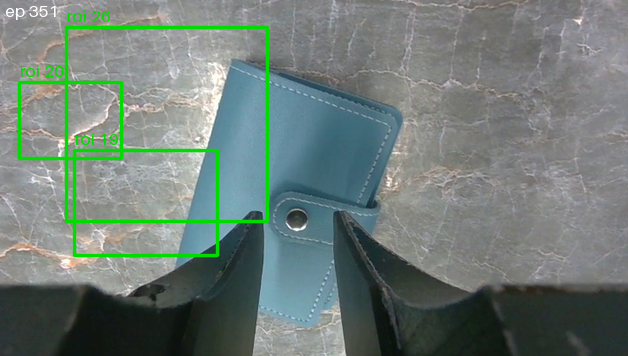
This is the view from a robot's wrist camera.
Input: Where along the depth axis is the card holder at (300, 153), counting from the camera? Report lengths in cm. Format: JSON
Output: {"answer_cm": 15.7}
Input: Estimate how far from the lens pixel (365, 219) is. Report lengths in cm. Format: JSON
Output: {"answer_cm": 16.3}
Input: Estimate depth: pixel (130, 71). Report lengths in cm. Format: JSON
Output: {"answer_cm": 17.0}
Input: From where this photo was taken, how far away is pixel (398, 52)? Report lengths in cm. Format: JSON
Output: {"answer_cm": 16.2}
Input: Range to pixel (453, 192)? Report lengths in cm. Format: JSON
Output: {"answer_cm": 17.6}
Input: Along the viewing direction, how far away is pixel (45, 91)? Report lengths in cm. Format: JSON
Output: {"answer_cm": 17.4}
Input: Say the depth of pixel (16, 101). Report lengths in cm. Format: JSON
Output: {"answer_cm": 17.6}
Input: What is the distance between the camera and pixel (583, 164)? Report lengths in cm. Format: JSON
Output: {"answer_cm": 17.0}
